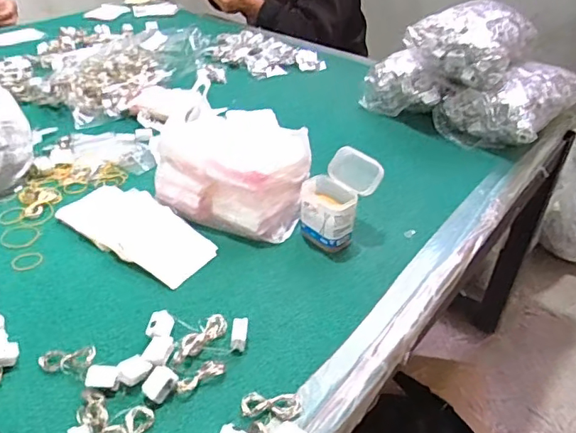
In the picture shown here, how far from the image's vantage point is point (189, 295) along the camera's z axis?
0.552 metres

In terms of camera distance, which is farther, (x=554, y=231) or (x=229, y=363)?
(x=554, y=231)

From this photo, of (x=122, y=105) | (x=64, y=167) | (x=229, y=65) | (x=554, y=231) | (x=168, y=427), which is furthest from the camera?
(x=554, y=231)

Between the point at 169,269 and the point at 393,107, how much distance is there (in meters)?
0.534

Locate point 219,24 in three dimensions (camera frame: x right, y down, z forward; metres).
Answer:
(-0.176, -0.494, 1.333)

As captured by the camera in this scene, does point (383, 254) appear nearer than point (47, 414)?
No

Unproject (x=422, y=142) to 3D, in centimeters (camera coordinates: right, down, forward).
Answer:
(22.7, -12.5, 86.9)

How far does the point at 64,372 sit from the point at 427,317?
358mm

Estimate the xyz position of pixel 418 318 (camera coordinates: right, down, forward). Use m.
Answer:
(0.137, 0.107, 0.540)

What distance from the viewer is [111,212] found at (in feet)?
2.110

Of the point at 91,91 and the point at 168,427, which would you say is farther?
the point at 91,91

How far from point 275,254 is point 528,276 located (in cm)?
109.0

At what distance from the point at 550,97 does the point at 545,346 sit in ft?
2.327

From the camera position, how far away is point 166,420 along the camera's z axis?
17.07 inches

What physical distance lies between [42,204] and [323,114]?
1.653 ft

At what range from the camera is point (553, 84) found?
870mm

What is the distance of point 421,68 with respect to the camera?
854 millimetres

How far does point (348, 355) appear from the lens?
49.5 centimetres

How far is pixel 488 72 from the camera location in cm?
79.6

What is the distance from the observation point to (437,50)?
0.820 meters

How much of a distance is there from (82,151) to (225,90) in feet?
1.091

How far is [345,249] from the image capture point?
624 millimetres

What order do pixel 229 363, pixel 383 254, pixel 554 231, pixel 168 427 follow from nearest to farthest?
pixel 168 427 < pixel 229 363 < pixel 383 254 < pixel 554 231
